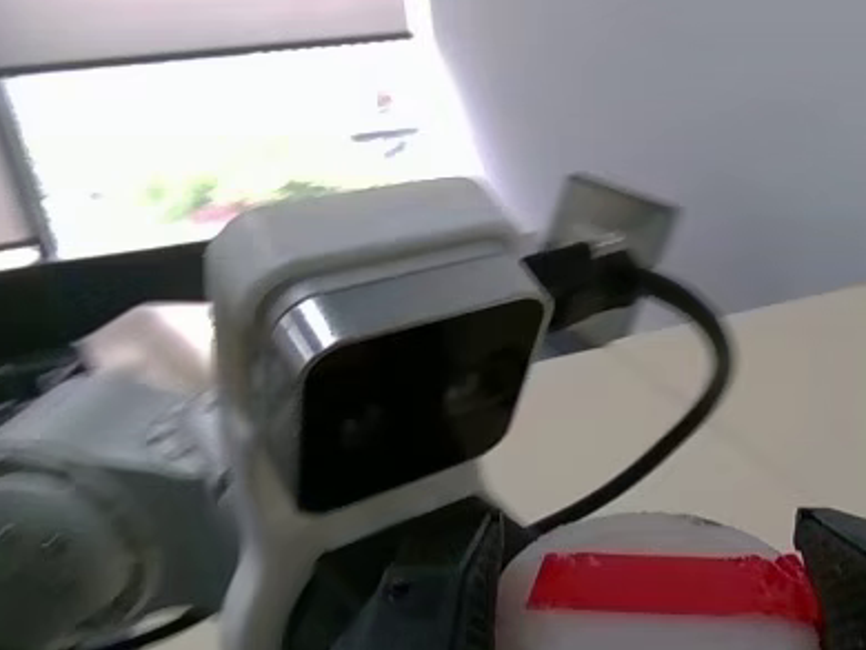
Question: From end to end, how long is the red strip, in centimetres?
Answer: 3.0 cm.

